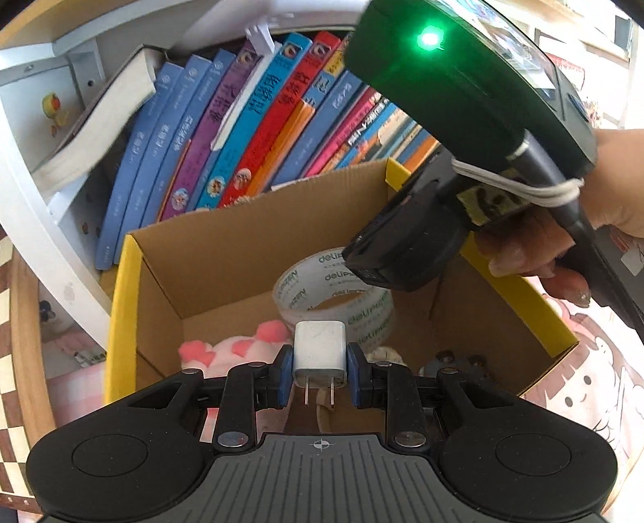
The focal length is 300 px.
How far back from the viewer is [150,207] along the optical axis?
0.895 ft

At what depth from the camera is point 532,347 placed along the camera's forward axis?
143 millimetres

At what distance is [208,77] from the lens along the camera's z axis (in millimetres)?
221

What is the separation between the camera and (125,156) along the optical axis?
232 millimetres

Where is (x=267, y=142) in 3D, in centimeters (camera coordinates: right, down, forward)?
(-5.3, -11.8, 27.9)

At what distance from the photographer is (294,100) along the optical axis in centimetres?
26.1

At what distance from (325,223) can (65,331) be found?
0.354 meters

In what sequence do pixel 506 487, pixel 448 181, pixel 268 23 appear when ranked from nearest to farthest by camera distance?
pixel 506 487 → pixel 448 181 → pixel 268 23

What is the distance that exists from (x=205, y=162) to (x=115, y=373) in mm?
209

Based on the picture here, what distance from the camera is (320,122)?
0.285m

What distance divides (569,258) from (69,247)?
1.072 feet

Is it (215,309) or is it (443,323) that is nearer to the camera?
(443,323)

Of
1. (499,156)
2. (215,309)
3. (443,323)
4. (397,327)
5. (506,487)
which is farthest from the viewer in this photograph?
(215,309)

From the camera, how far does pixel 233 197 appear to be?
302 millimetres

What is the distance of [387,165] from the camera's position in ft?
0.846

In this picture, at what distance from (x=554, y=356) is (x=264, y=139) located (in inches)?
11.54

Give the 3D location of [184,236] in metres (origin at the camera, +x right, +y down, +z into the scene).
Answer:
(-0.113, -0.021, 0.230)

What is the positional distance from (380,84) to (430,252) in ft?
0.181

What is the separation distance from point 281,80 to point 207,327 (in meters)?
0.249

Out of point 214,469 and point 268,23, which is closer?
point 214,469

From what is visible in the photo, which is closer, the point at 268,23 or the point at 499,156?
the point at 499,156

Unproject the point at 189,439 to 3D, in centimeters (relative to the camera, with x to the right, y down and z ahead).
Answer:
(-3.0, 4.0, 5.5)

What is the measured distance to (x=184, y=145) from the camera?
251mm
